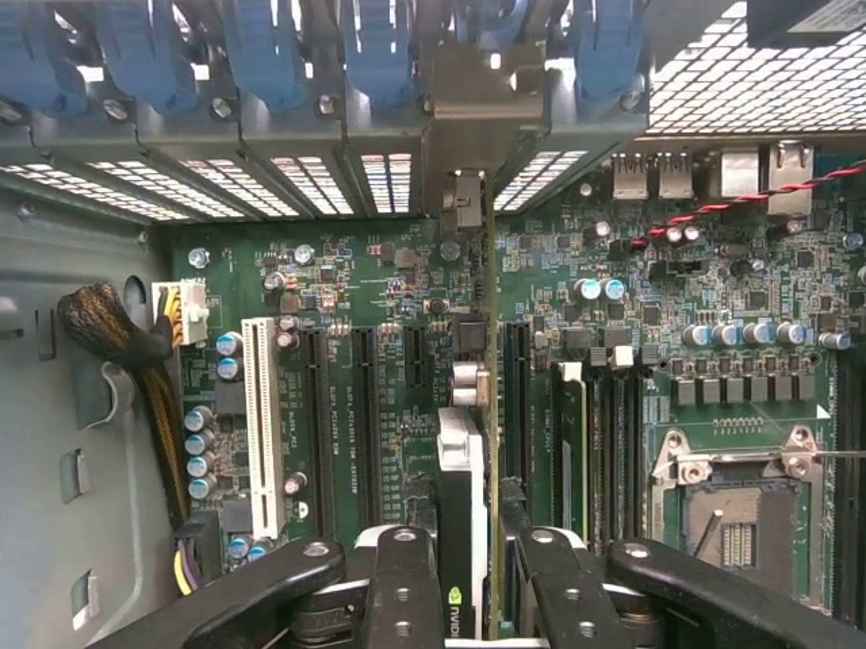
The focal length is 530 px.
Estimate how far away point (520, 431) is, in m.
0.22
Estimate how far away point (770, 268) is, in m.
0.22
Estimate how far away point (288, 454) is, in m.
0.22
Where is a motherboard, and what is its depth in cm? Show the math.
Location: (669, 375)
Edges: (182, 352), (837, 398)
Span in the image = √((837 − 182)² + (398 − 352)²) = 657 px
Actual span ≈ 27.6 cm
Depth = focal length × actual span ÷ span in the image = 530 × 27.6 ÷ 657 = 22.3 cm
